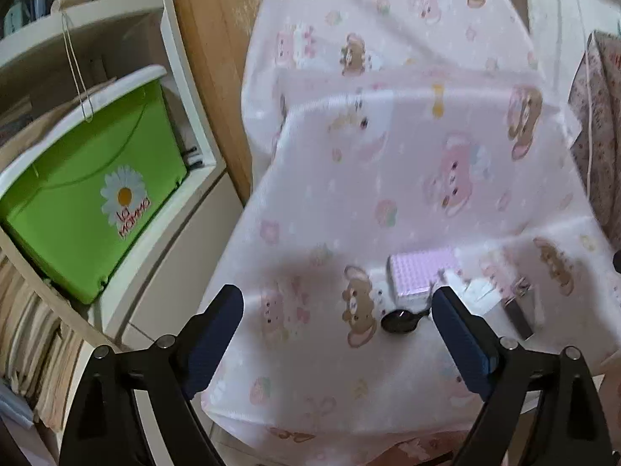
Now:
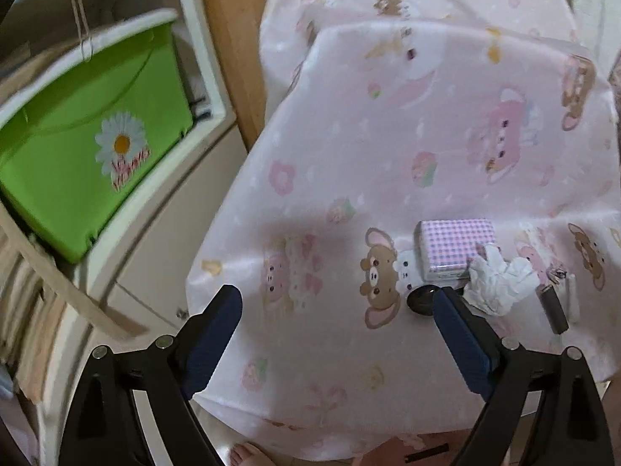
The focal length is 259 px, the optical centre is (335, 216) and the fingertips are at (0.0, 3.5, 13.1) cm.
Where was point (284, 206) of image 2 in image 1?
[273, 254]
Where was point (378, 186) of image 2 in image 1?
[349, 232]
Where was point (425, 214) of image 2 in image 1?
[393, 250]
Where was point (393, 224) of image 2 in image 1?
[367, 260]
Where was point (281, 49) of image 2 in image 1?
[261, 117]
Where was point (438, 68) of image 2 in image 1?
[389, 130]
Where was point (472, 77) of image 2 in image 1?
[419, 132]
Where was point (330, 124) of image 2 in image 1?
[304, 187]
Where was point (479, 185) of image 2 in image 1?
[439, 219]
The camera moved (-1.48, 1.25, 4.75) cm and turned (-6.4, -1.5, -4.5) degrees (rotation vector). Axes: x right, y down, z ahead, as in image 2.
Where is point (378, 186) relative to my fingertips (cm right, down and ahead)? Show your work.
Same point in image 1: (349, 232)
Lens distortion: small
With the camera's turn undone = (349, 232) rotated by (6.4, 1.5, 4.5) degrees = (356, 204)
Disparity in x = 356 - 378 = -22 px
Pixels from centre = 356 - 335 = 21 px
Depth = (focal length * move right - pixels from centre * move ahead) / disparity = (259 * (-1.48) - 21 * 4.75) / (-22) = (-383.32 - 99.75) / (-22) = -483.07 / (-22) = 22.0 cm
Right of the camera = (x - centre x) * depth / focal length = (378 - 335) * 22.0 / 259 = 3.7 cm
Down from the camera = (y - centre y) * depth / focal length = (186 - 216) * 22.0 / 259 = -2.5 cm
From the fingertips = (right, down, depth) - fingertips = (3.7, -2.5, 22.0) - (0.0, 3.5, 13.1) = (3.7, -6.0, 8.9) cm
Between the fingers? no
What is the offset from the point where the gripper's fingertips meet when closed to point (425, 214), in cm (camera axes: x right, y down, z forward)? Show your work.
Same point in image 1: (393, 250)
Lens distortion: too large to triangulate
Depth: about 23.6 cm
Right of the camera: about 8.6 cm
Down from the camera: about -0.2 cm
From the fingertips = (right, down, depth) - fingertips = (8.6, -0.2, 23.6) - (0.0, 3.5, 13.1) = (8.6, -3.7, 10.5) cm
Between the fingers? no
